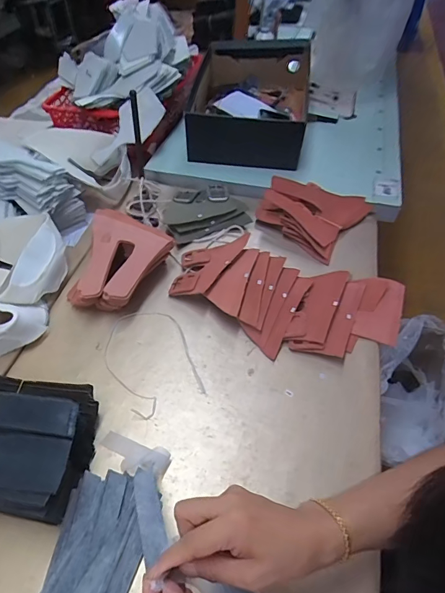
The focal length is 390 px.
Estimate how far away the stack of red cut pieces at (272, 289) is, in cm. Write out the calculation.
Endpoints: (181, 271), (396, 341)
Actual size ≈ 36.8 cm
Size in pixels = √((396 - 181)² + (341 - 271)²) = 226 px
Distance = focal length · actual size / size in pixels = 390 · 36.8 / 226 = 63.5 cm
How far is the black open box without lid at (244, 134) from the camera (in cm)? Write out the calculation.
Endpoints: (249, 39), (249, 167)
Actual size ≈ 30.1 cm
Size in pixels = 167 - 39 = 128 px
Distance = focal length · actual size / size in pixels = 390 · 30.1 / 128 = 91.7 cm
